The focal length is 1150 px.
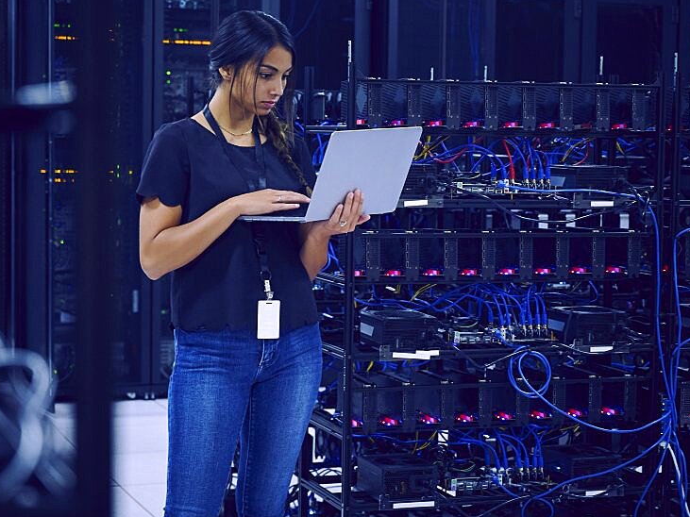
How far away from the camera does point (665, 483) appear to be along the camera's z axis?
3553 mm

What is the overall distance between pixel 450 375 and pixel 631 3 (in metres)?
4.39

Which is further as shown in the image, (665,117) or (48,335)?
(48,335)

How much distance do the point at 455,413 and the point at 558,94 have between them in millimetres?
1027

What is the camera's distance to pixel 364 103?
3.36 metres

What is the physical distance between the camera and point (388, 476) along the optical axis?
3.31m

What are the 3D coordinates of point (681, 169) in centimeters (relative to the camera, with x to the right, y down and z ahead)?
(109, -29, 375)

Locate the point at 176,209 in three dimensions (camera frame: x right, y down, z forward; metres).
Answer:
(-0.36, -0.10, 2.45)

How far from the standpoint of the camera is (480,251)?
11.4 ft

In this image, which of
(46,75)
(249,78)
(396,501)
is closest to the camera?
(249,78)

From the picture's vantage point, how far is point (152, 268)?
2452 millimetres

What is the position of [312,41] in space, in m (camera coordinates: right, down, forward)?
(-0.18, -1.25, 6.59)

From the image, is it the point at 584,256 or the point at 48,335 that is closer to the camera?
the point at 584,256

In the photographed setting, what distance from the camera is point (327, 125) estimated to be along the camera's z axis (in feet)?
12.7

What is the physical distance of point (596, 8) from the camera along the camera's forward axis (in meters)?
7.12

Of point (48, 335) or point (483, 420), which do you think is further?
point (48, 335)

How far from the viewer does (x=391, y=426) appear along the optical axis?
11.1 ft

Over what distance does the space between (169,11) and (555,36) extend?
2429 mm

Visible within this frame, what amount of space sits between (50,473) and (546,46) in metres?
6.46

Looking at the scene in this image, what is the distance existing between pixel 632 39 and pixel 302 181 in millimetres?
5242

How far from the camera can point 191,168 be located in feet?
8.08

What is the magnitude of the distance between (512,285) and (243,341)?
57.1 inches

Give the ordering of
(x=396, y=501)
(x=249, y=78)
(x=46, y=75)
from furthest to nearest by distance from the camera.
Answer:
(x=46, y=75) > (x=396, y=501) > (x=249, y=78)
